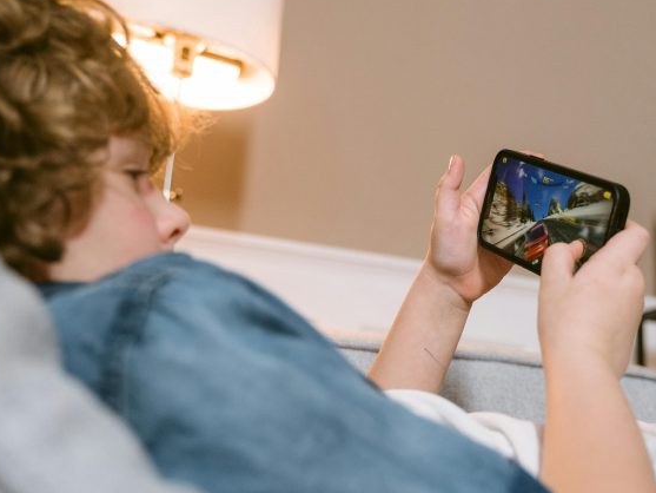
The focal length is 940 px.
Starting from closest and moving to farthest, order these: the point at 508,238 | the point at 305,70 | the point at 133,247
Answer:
the point at 133,247
the point at 508,238
the point at 305,70

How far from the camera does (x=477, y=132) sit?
2101 mm

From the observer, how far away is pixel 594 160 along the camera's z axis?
2197 millimetres

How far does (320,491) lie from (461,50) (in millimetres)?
1797

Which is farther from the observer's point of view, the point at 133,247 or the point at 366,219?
the point at 366,219

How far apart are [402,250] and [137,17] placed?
33.3 inches

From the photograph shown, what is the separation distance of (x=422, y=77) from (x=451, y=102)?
0.29 ft

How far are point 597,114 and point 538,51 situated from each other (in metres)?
0.21

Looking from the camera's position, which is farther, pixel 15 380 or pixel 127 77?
pixel 127 77

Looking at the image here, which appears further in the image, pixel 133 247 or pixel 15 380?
pixel 133 247

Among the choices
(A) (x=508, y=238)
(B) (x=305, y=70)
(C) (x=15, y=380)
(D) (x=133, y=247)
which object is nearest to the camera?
(C) (x=15, y=380)

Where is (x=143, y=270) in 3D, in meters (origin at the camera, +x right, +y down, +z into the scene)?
(-0.10, 0.01, 0.52)

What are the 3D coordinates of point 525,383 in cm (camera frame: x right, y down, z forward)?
(22, 15, 103)

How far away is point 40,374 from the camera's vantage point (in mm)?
404

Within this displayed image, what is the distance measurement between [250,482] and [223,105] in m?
1.23

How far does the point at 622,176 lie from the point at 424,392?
5.13 ft

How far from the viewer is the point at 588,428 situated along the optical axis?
562mm

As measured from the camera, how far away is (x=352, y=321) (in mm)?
1936

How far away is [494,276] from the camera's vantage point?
930 mm

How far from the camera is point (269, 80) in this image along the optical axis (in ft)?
5.14

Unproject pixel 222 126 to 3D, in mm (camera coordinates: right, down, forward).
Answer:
(-212, -242, 1922)

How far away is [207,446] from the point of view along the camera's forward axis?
0.45 metres

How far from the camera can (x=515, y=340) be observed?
2.03m
